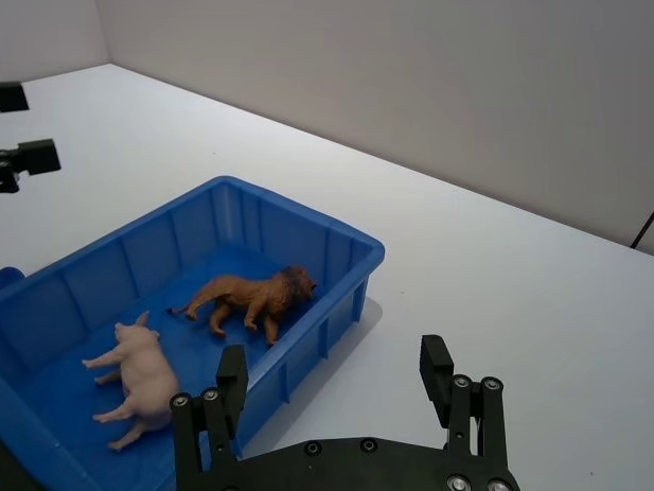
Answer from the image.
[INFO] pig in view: yes
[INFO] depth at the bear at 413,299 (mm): bear not found
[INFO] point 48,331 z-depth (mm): 294
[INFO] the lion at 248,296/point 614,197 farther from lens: point 614,197
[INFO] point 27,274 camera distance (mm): 378
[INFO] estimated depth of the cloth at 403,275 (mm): can't see any cloth
